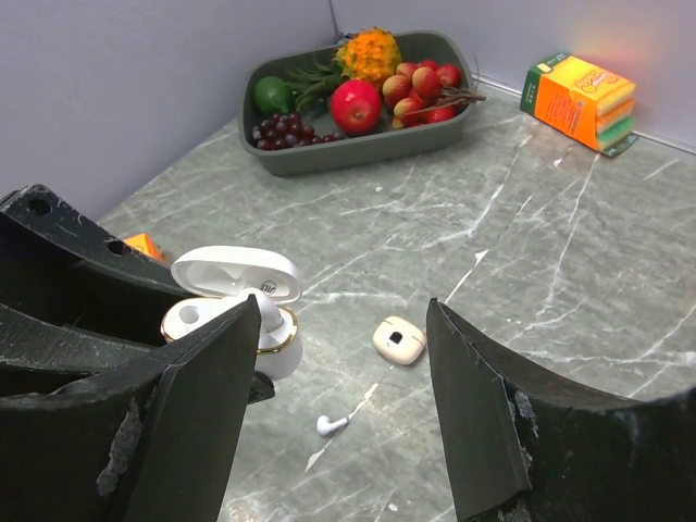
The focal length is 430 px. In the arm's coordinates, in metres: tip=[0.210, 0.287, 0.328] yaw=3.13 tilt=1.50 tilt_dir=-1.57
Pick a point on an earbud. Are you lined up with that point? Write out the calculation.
Earbud: pixel (327, 429)
Going straight down, the gripper lands at: (407, 472)
Offset right in the image: about -0.076 m
Offset up in the image: about 0.038 m
Image right, in the arm's axes = (cos(yaw), sin(yaw)) = (cos(3.13), sin(3.13)) = (-1.000, 0.012)
Image up, in the arm's axes = (-sin(yaw), cos(yaw)) = (-0.012, -1.000)
Move = offset right * image right + offset up * image up = -0.076 * (-1.000, 0.012) + 0.038 * (-0.012, -1.000) = (0.076, -0.039) m
Target = tip + move = (0.210, 0.287) + (0.076, -0.039) = (0.286, 0.248) m
Length of the move = sqrt(0.076^2 + (-0.039)^2) = 0.085 m
Lined up (within 0.02 m)? 0.085 >= 0.02, so no
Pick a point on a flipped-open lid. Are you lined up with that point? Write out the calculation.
Flipped-open lid: pixel (209, 271)
Going straight down, the gripper lands at: (407, 472)
Offset right in the image: about -0.053 m
Offset up in the image: about 0.021 m
Image right, in the arm's axes = (cos(yaw), sin(yaw)) = (cos(3.13), sin(3.13)) = (-1.000, 0.012)
Image up, in the arm's axes = (-sin(yaw), cos(yaw)) = (-0.012, -1.000)
Move = offset right * image right + offset up * image up = -0.053 * (-1.000, 0.012) + 0.021 * (-0.012, -1.000) = (0.053, -0.022) m
Target = tip + move = (0.210, 0.287) + (0.053, -0.022) = (0.263, 0.265) m
Length of the move = sqrt(0.053^2 + (-0.022)^2) = 0.057 m
Lined up (within 0.02 m)? 0.057 >= 0.02, so no
